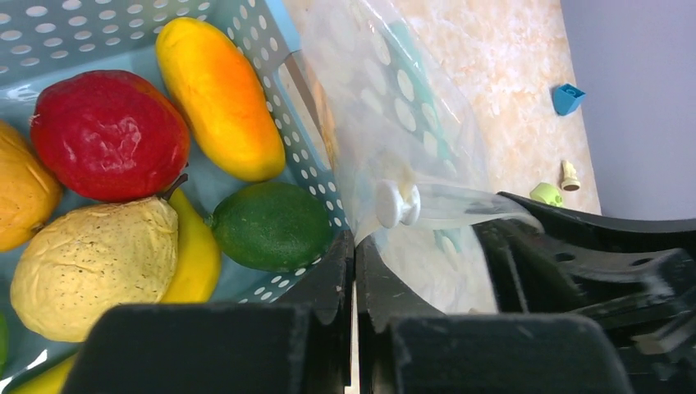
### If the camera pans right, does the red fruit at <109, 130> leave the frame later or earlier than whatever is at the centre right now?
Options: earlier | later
earlier

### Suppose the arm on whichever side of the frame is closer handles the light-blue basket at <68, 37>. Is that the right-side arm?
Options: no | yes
no

